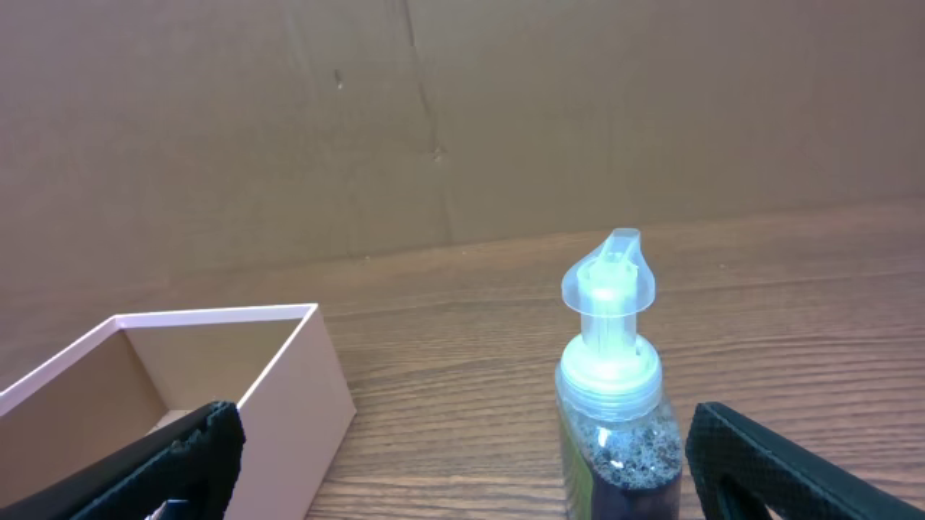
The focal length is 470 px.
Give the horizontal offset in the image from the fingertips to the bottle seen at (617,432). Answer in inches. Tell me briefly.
Measured left/right from the fingertips, the bottle seen at (617,432) sits 2.5 inches right.

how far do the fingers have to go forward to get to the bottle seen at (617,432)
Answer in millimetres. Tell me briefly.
To be level with the bottle seen at (617,432), the gripper must still advance 71 millimetres.

